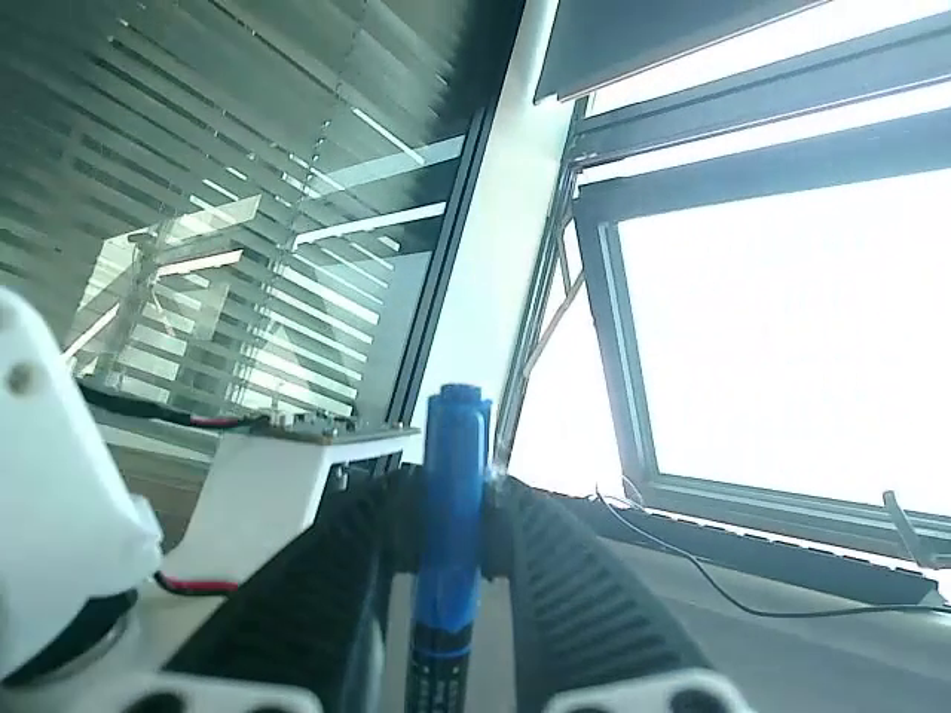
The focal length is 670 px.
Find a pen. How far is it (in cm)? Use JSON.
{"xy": [453, 431], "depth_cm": 12.2}
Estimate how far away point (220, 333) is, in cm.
69.7
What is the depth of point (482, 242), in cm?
93.8
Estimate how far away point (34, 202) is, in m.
0.591
